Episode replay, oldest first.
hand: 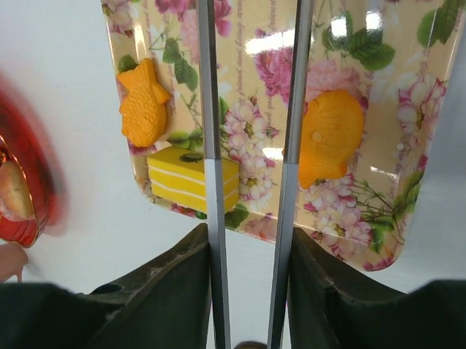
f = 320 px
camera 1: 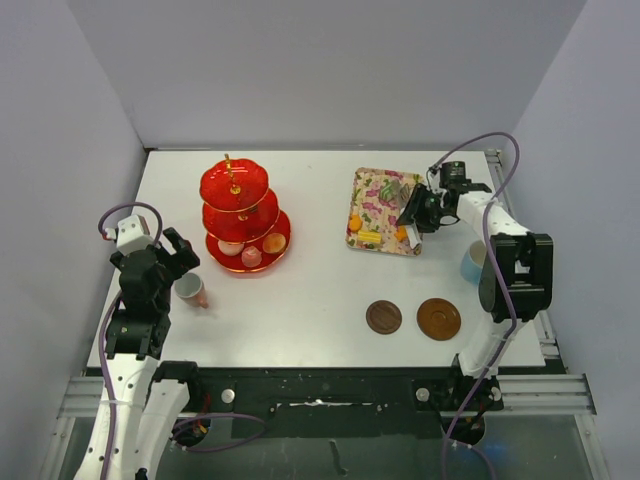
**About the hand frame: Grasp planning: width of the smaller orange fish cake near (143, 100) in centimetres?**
3.7cm

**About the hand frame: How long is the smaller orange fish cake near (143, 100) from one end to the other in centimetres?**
6.2cm

